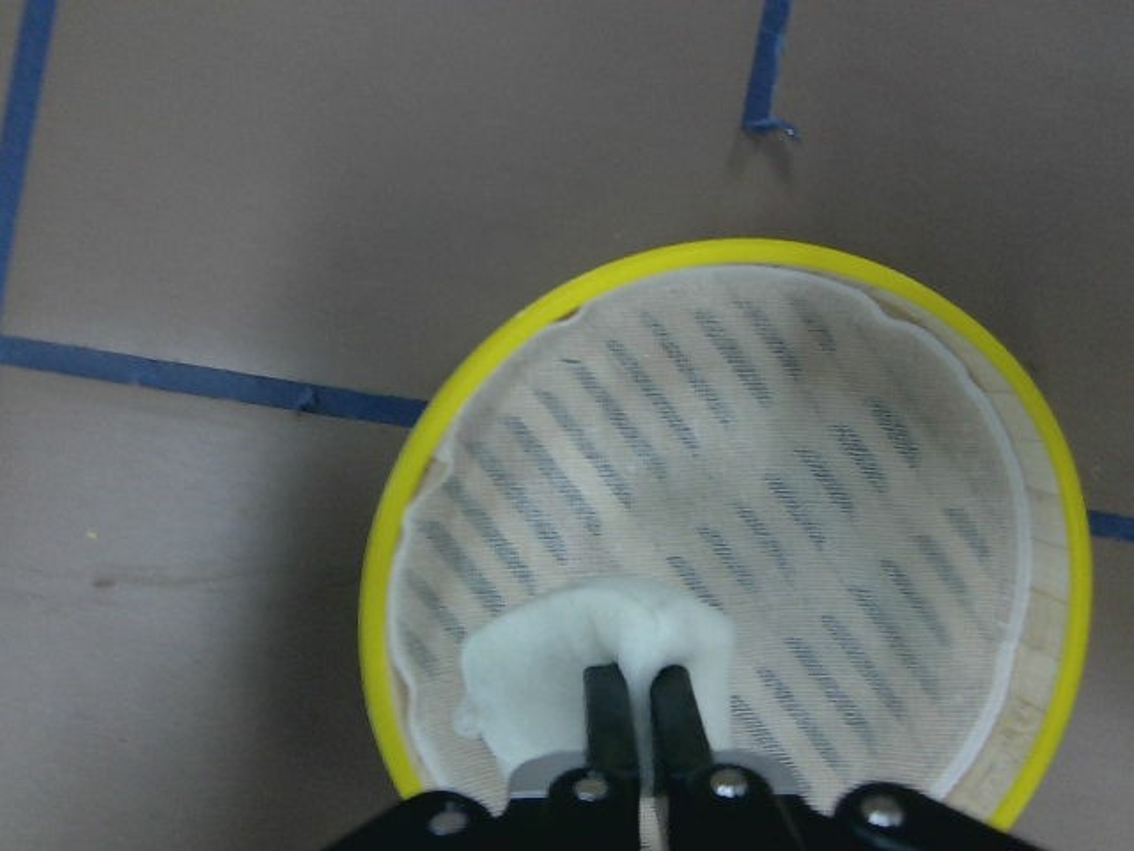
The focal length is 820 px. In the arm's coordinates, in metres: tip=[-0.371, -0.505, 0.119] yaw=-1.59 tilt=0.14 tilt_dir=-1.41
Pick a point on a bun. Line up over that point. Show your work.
Bun: pixel (530, 681)
Where the gripper would land: (573, 596)
Gap right in the image ≈ -0.019 m
Gap up in the image ≈ 0.004 m
Image right, in the arm's axes = (cos(yaw), sin(yaw)) = (cos(-1.59), sin(-1.59)) = (-0.019, -1.000)
Image up, in the arm's axes = (-sin(yaw), cos(yaw)) = (1.000, -0.019)
Move = gap right × image right + gap up × image up = -0.019 × (-0.019, -1.000) + 0.004 × (1.000, -0.019) = (0.004, 0.019) m
Target = tip + move = (-0.371, -0.505) + (0.004, 0.019) = (-0.367, -0.486) m
Length of the move = √(0.004² + 0.019²) = 0.019 m
Lined up to begin with (within 0.02 m)? 0.019 < 0.02, so yes
